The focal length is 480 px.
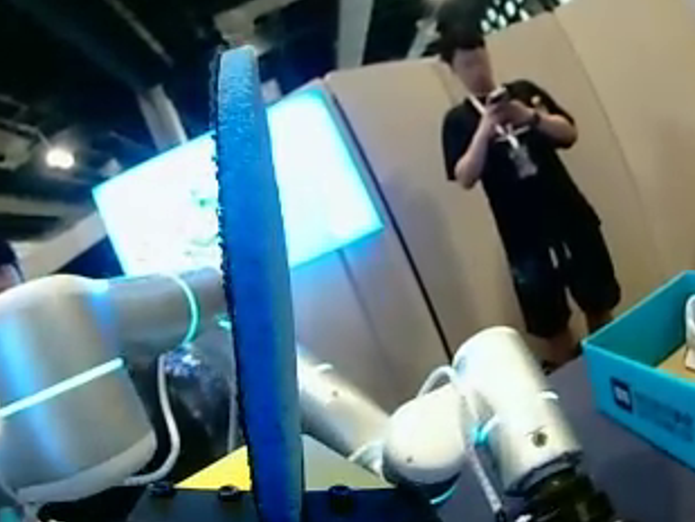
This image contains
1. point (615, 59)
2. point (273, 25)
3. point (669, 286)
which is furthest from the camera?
point (273, 25)

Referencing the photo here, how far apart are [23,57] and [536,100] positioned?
428.3cm

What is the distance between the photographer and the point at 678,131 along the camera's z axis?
196.7 cm

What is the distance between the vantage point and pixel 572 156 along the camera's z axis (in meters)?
2.24

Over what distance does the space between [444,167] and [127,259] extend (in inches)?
56.03

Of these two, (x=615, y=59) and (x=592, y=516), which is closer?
(x=592, y=516)

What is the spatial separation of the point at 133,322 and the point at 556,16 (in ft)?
9.02

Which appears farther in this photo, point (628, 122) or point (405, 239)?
point (628, 122)

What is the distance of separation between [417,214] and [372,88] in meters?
0.60

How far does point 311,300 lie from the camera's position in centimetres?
198.1

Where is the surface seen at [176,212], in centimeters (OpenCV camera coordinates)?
(-68.1, -19.6, 180.3)

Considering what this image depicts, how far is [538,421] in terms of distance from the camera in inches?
17.50

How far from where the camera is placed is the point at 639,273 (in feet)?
7.59

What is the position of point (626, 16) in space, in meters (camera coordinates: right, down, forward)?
(1.506, -1.257, 1.930)

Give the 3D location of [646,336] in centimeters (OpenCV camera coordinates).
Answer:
(57.4, 13.8, 76.4)

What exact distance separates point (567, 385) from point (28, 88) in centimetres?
508.7

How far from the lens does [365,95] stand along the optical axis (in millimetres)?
2018

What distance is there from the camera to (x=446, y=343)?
2.07 m

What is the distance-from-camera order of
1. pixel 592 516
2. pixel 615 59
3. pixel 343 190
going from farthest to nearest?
pixel 615 59 > pixel 343 190 > pixel 592 516

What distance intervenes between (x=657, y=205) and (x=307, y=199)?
1.94 m

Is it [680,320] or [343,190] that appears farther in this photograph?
[343,190]

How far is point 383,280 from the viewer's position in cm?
200.8

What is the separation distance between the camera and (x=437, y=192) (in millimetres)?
2062
